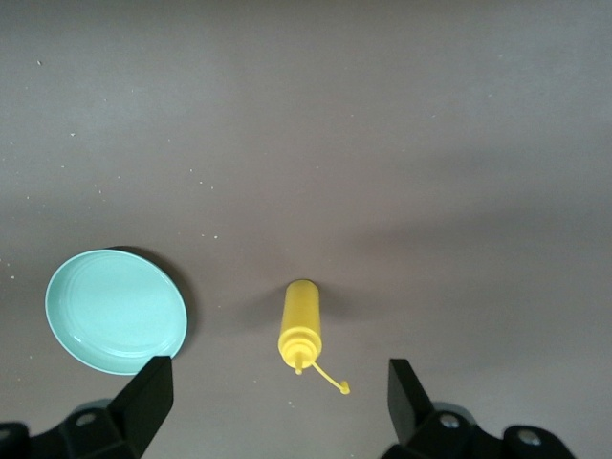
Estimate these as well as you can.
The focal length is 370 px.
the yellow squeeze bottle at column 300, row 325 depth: 16.0 inches
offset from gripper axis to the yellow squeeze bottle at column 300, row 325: 0.2 inches right, 2.8 inches down
